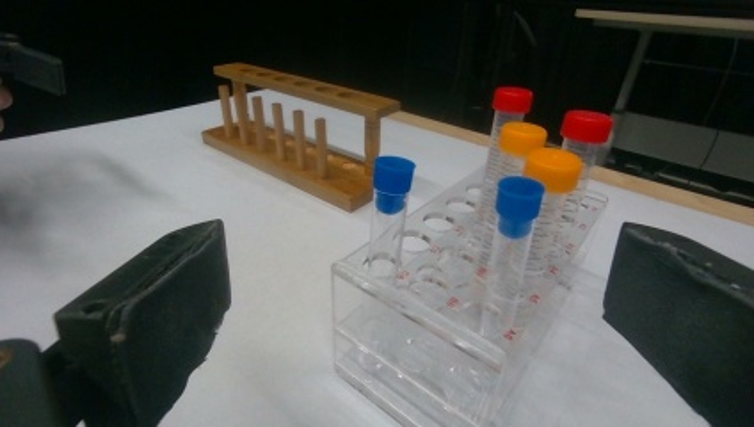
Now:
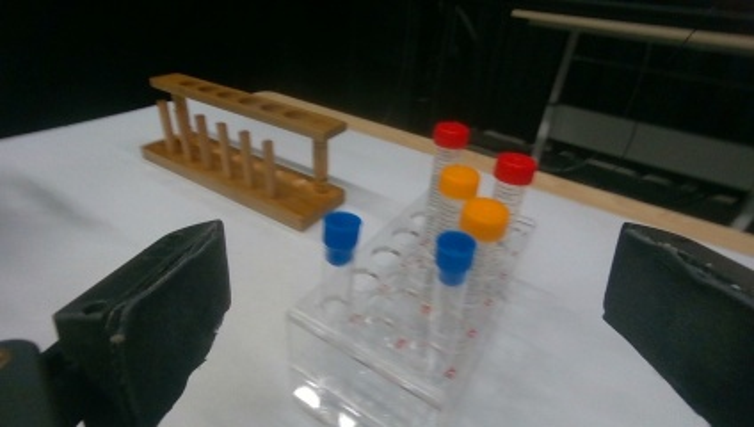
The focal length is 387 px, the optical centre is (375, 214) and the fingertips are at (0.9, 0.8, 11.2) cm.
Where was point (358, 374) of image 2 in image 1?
[405, 333]
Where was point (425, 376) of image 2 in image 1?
[481, 335]
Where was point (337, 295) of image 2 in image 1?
[386, 253]
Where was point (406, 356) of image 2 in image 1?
[460, 315]
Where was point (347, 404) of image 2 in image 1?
[393, 369]
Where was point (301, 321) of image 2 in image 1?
[346, 273]
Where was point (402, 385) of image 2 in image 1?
[455, 342]
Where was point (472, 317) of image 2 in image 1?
[535, 283]
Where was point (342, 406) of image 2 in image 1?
[387, 374]
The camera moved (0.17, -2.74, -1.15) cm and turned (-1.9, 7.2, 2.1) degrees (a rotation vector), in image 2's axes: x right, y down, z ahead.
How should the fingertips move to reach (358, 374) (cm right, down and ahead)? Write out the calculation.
Match in image 1: (405, 333)
Lens distortion: small
Without the rotation = (405, 333) rotated by (1.9, -7.2, -2.1) degrees = (360, 319)
Shift in y = 319 - 374 = -55 px
Pixels from centre = 319 - 214 = 105 px
Depth = (focal length * move down - pixels from centre * move ahead) / shift = (387 * (-2.74) - 105 * (-1.15)) / (-55) = (-1060.38 - (-120.75)) / (-55) = -939.63 / (-55) = 17.1 cm
Right of the camera = (x - centre x) * depth / focal length = (358 - 375) * 17.1 / 387 = -0.8 cm
Down from the camera = (y - centre y) * depth / focal length = (374 - 214) * 17.1 / 387 = 7.1 cm
Offset = (right, down, depth) - fingertips = (-0.8, 7.1, 17.1) - (0.9, 0.8, 11.2) = (-1.7, 6.3, 5.9) cm
Would the fingertips close on that exact spot? no
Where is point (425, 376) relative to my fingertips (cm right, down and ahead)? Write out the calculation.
Match in image 1: (481, 335)
Lens distortion: small
Without the rotation = (481, 335) rotated by (1.9, -7.2, -2.1) degrees = (433, 315)
Shift in y = 315 - 376 = -61 px
Pixels from centre = 315 - 214 = 101 px
Depth = (focal length * move down - pixels from centre * move ahead) / shift = (387 * (-2.74) - 101 * (-1.15)) / (-61) = (-1060.38 - (-116.15)) / (-61) = -944.23 / (-61) = 15.5 cm
Right of the camera = (x - centre x) * depth / focal length = (425 - 375) * 15.5 / 387 = 2.0 cm
Down from the camera = (y - centre y) * depth / focal length = (376 - 214) * 15.5 / 387 = 6.5 cm
Offset = (right, down, depth) - fingertips = (2.0, 6.5, 15.5) - (0.9, 0.8, 11.2) = (1.1, 5.7, 4.3) cm
Would the fingertips close on that exact spot? no
